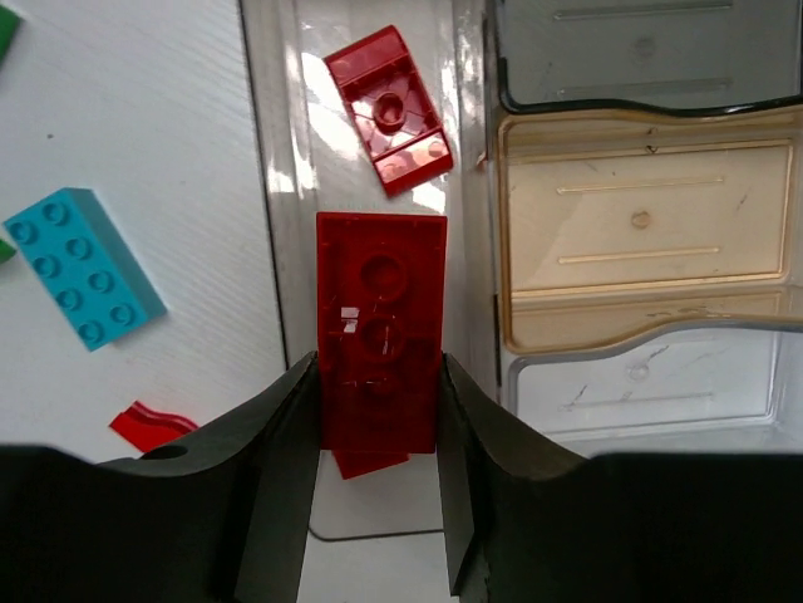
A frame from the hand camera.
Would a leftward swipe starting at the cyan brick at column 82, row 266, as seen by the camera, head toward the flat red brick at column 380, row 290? no
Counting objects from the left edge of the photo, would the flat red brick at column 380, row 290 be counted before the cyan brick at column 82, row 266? no
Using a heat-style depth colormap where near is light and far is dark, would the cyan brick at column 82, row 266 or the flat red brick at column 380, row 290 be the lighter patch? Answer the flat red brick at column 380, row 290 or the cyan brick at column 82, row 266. the flat red brick
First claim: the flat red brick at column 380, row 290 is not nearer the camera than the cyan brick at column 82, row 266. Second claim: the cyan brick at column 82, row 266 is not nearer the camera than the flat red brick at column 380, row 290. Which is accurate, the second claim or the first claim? the second claim
